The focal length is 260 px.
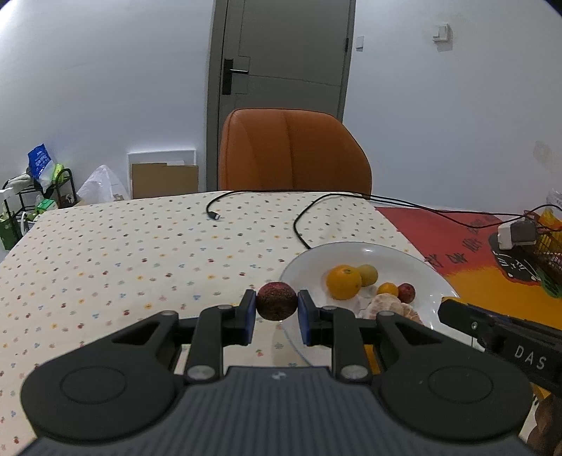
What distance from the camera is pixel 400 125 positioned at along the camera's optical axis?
1.093 m

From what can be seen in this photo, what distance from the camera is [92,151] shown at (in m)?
1.351

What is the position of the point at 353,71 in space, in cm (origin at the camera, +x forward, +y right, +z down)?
(141.8, 48.7, -106.2)

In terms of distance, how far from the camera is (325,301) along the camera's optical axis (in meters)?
0.274

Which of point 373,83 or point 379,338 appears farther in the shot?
point 373,83

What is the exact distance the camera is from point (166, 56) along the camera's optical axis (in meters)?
1.192

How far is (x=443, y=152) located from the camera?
0.858m

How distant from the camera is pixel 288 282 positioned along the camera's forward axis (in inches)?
9.98

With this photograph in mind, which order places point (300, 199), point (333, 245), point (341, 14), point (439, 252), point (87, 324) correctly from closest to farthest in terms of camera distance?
point (87, 324)
point (333, 245)
point (439, 252)
point (300, 199)
point (341, 14)

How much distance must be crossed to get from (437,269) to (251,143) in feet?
1.531

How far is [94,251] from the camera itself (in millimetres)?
311

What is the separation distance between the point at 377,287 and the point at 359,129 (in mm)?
1408

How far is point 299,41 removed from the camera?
1313mm

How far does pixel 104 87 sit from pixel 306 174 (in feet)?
4.777

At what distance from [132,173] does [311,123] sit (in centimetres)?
128.6

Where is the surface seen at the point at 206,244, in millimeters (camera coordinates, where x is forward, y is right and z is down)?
(353, -99, 14)

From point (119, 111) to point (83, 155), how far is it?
0.406m

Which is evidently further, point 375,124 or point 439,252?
point 375,124

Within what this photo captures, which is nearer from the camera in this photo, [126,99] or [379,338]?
[379,338]

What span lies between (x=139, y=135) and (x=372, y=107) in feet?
4.667

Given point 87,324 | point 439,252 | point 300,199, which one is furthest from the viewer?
point 300,199

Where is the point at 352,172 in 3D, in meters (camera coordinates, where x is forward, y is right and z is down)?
(0.732, 0.216, -0.181)

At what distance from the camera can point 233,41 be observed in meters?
1.241
